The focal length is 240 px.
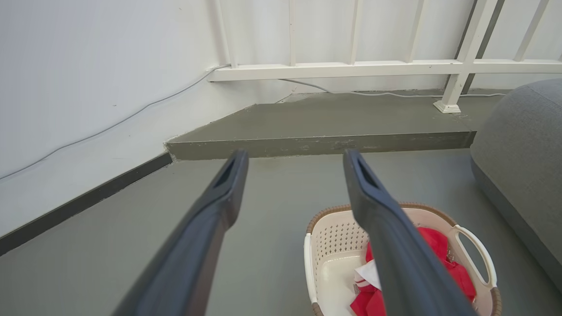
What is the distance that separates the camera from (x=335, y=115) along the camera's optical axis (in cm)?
87.9

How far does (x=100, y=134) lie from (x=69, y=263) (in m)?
0.322

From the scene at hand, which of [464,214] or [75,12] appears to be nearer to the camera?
[75,12]

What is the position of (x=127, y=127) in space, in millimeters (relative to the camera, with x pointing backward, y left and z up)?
(-670, 433, 87)

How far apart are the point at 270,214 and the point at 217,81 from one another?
1.523 ft

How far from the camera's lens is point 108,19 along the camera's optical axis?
1.723 feet

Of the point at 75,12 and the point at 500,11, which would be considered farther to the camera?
the point at 500,11

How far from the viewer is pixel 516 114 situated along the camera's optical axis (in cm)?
48.9

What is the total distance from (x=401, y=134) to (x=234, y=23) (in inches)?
25.90

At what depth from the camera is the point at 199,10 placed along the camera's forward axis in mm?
653

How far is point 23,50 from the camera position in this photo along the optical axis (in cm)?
45.2

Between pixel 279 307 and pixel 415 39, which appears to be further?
pixel 415 39

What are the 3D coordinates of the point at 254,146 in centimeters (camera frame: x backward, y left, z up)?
(-79.5, 8.9, 4.0)

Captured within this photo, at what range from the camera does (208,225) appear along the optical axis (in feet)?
0.245

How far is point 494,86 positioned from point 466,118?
37.6cm

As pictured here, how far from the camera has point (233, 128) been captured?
0.842 metres

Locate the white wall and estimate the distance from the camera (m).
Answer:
(72,49), 0.507 m

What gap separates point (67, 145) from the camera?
58.9cm
